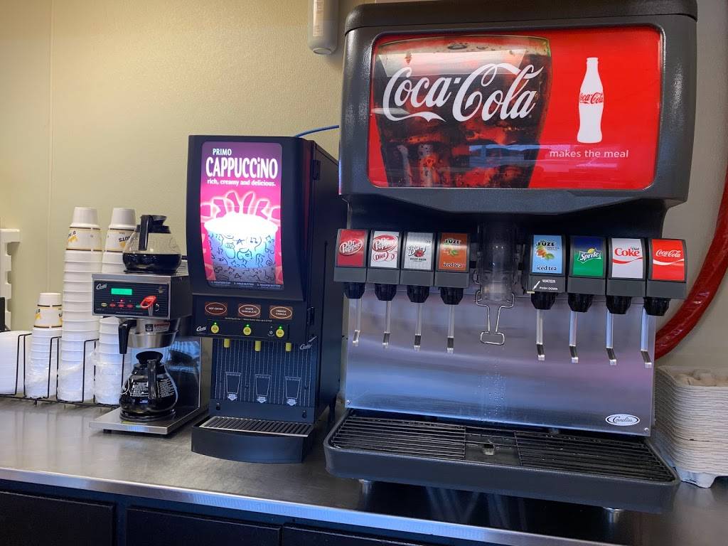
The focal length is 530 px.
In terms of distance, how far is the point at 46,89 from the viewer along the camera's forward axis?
6.53 ft

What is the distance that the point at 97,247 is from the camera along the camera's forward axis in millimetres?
1711

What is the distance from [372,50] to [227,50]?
1006mm

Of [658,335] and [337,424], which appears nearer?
[337,424]

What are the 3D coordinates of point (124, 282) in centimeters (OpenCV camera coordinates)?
(-64, 3, 141)

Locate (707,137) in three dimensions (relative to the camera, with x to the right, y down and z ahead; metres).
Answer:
(0.95, -0.37, 1.47)

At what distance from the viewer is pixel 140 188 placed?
6.29 feet

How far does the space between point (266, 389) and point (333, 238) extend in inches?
17.5

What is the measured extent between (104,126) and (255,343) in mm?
1145

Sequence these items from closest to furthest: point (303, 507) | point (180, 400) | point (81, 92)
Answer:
1. point (303, 507)
2. point (180, 400)
3. point (81, 92)

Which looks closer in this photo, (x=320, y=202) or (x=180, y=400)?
(x=320, y=202)

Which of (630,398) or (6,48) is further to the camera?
(6,48)

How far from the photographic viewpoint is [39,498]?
120 cm

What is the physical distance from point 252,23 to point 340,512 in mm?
1561

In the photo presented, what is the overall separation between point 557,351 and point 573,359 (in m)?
0.08

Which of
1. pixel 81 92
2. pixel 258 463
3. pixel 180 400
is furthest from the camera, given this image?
pixel 81 92

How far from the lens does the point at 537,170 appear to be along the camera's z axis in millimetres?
978

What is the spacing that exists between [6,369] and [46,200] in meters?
0.65

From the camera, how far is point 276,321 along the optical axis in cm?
124

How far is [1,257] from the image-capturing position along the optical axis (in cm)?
198

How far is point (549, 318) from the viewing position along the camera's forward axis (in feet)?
3.87

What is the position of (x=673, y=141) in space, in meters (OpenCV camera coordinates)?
(0.53, -0.23, 0.92)

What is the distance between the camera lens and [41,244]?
2.01 metres
